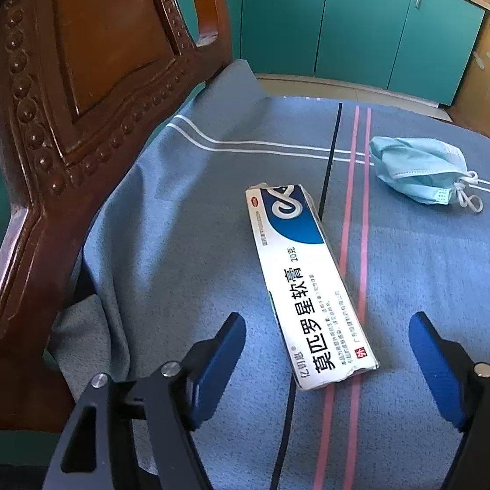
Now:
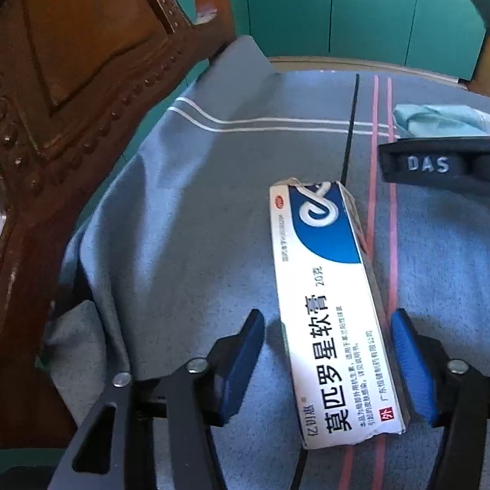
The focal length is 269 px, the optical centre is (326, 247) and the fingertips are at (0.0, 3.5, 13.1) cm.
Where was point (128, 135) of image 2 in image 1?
[137, 149]
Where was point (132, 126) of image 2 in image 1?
[141, 141]
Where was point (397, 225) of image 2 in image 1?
[368, 243]
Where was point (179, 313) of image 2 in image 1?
[176, 312]
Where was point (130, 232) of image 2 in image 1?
[130, 238]
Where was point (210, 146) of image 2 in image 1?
[204, 163]
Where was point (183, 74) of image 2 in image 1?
[185, 95]
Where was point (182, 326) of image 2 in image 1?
[179, 324]
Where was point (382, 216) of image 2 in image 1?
[354, 235]
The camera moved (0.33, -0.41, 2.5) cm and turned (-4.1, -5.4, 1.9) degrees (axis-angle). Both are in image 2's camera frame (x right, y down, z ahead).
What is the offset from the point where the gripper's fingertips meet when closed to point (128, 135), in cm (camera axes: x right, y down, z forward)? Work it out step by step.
Match in image 1: (137, 149)
Lens distortion: too large to triangulate
Depth: about 12.1 cm
Right of the camera: about -12.2 cm
Down from the camera: about -6.9 cm
From the fingertips = (right, down, depth) - fingertips = (-12.2, -6.9, 12.1) - (0.0, 3.5, 13.1) = (-12.2, -10.4, -1.0) cm
Would the fingertips close on that exact spot? no
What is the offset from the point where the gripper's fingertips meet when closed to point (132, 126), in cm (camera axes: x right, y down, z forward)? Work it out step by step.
Match in image 1: (141, 141)
Lens distortion: too large to triangulate
Depth: about 12.2 cm
Right of the camera: about -12.1 cm
Down from the camera: about -7.5 cm
From the fingertips = (right, down, depth) - fingertips = (-12.1, -7.5, 12.2) - (0.0, 3.5, 13.1) = (-12.1, -11.0, -0.9) cm
Would the fingertips close on that exact spot? no
